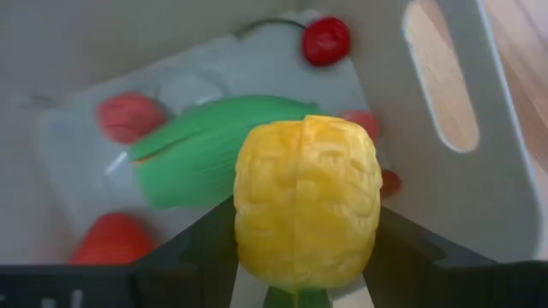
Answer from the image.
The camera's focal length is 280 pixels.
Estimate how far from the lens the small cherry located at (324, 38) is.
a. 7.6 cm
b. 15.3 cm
b

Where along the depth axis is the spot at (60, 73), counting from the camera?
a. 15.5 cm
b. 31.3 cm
a

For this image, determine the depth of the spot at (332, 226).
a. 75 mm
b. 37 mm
a

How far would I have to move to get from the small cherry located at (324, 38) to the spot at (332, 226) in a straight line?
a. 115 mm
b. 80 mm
a

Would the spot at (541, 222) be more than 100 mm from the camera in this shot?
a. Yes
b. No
a

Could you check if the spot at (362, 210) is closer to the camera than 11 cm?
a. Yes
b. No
a

